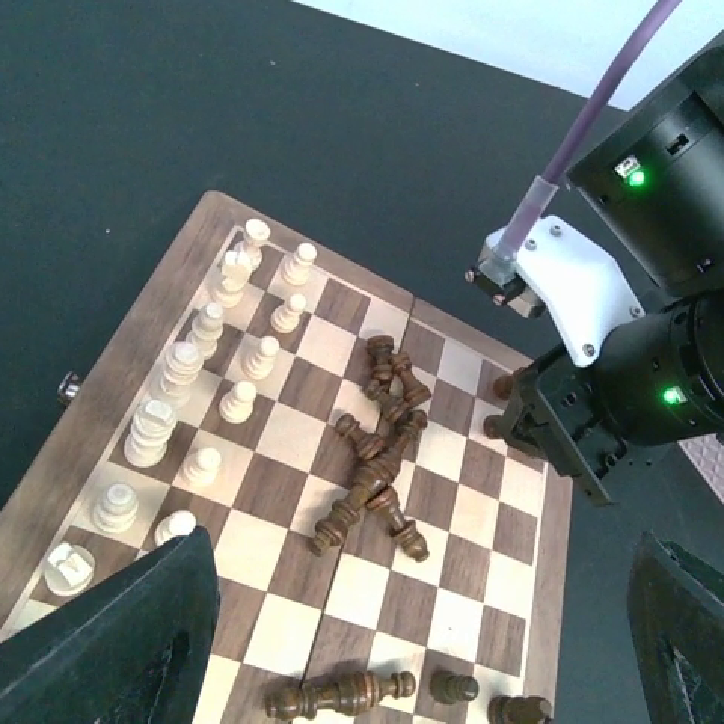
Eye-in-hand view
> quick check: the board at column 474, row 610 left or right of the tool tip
right
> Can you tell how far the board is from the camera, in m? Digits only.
0.321
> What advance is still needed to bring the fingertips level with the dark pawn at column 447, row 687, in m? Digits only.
0.117
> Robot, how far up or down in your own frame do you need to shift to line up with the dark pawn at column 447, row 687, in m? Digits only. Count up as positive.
-0.191
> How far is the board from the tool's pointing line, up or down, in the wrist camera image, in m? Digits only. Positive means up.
-0.187
